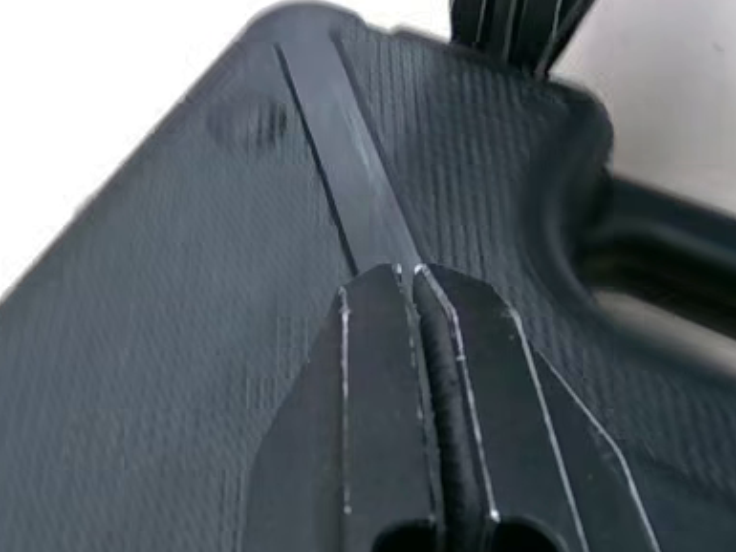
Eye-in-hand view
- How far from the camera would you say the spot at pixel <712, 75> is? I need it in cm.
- About 22.0 centimeters from the camera.
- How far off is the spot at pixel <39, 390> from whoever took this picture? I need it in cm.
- The spot at pixel <39, 390> sits about 11.1 centimeters away.
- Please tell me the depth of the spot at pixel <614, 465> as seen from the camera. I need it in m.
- Its depth is about 0.062 meters.
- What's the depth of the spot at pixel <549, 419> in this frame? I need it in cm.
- Its depth is about 6.4 centimeters.
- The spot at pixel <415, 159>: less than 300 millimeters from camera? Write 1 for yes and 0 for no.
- 1
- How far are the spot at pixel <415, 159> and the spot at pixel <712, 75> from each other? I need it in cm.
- About 13.8 centimeters.
